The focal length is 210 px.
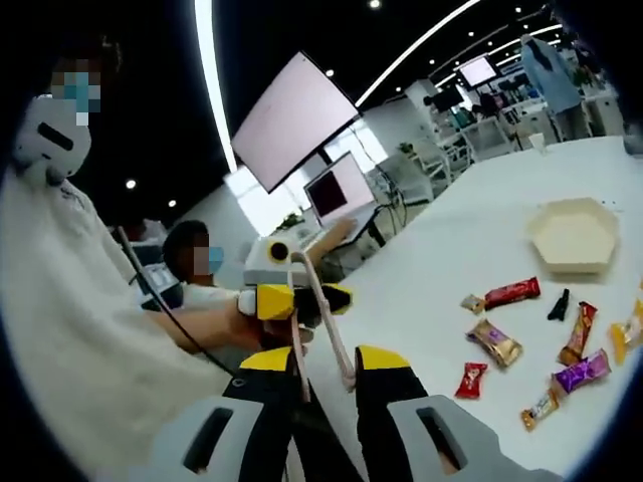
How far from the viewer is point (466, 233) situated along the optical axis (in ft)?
1.46

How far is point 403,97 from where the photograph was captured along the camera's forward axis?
4330 mm

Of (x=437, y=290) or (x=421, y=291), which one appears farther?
(x=421, y=291)

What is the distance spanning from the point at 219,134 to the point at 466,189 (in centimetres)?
274.4

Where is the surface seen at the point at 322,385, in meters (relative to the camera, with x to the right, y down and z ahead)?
(-0.006, 0.238, 0.318)

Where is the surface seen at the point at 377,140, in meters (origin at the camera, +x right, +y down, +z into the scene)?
(1.172, -2.478, 4.284)

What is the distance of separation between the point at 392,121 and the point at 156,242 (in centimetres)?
530.4

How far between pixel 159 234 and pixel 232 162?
6.103ft

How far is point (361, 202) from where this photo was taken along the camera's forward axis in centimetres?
83.0

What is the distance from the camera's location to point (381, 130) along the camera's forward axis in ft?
14.05

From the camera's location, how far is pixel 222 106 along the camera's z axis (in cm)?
171.9

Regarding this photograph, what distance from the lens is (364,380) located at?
0.07 meters

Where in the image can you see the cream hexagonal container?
(572, 232)

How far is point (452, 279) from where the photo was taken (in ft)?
1.16

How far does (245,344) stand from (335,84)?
75.7 cm

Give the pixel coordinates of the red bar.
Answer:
(511,292)

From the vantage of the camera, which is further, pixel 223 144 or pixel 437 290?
pixel 223 144

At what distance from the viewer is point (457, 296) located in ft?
1.01

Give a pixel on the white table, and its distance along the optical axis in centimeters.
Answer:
(472,241), 40.3 centimeters

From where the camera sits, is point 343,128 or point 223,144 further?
point 223,144
